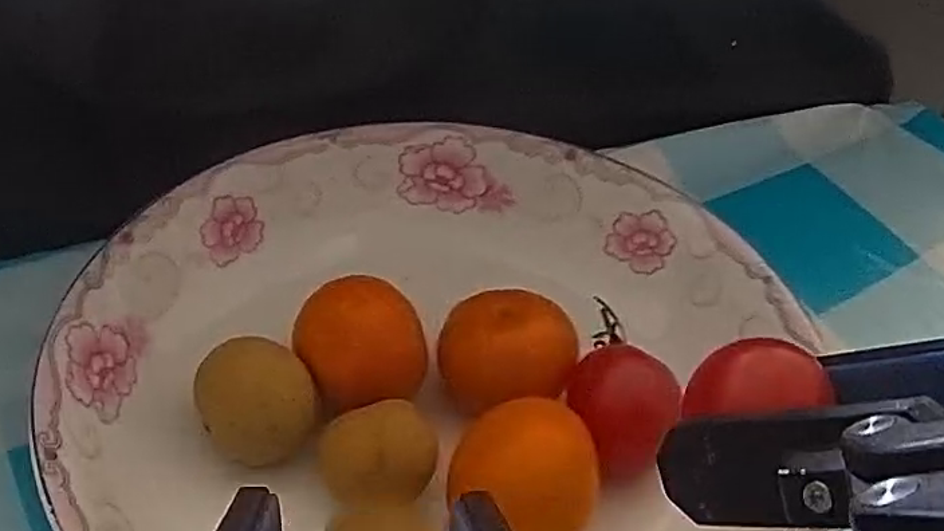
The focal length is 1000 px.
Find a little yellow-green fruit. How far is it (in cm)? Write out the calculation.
Location: (254, 392)
Endpoints: (227, 341), (285, 459)
Size in pixels = √((285 − 227)² + (459 − 341)²) = 131 px
Actual size ≈ 3.0 cm
Distance from the camera = focal length × actual size / size in pixels = 1000 × 3.0 / 131 = 22.9 cm
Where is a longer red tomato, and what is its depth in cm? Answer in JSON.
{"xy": [752, 373], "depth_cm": 16.7}
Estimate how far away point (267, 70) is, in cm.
26.9
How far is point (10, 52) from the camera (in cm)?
23.6
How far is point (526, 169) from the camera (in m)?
0.285
